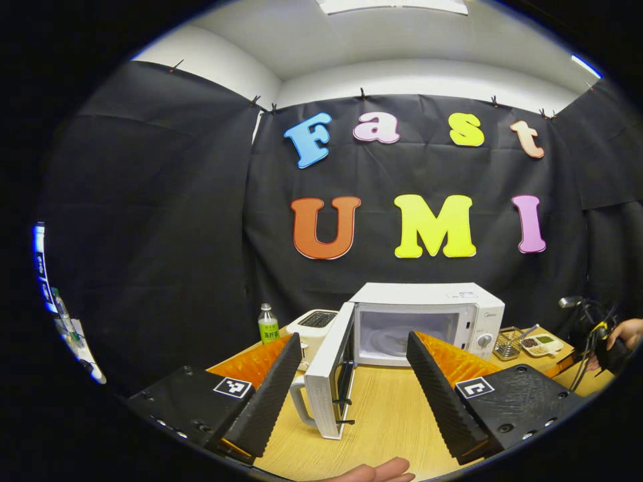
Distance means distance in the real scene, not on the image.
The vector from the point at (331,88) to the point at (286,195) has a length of 97.7 cm.
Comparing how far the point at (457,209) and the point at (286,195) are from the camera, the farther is the point at (286,195).
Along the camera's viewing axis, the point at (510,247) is 61.0 cm out.
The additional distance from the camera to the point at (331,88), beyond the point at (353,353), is 62.5 cm.
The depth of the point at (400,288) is 62.8 cm.
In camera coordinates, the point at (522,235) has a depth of 59.0 cm.
